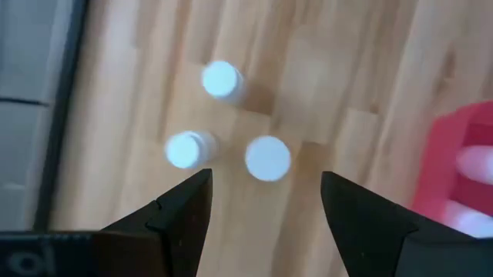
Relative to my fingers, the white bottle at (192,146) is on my left.
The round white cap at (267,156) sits 14.0 cm from the gripper's fingertips.
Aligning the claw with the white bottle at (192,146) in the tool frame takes 6.7 cm left and 3.6 cm down.
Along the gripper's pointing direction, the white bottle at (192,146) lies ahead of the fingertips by 13.9 cm.
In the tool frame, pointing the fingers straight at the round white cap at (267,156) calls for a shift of 0.8 cm right and 4.4 cm down.
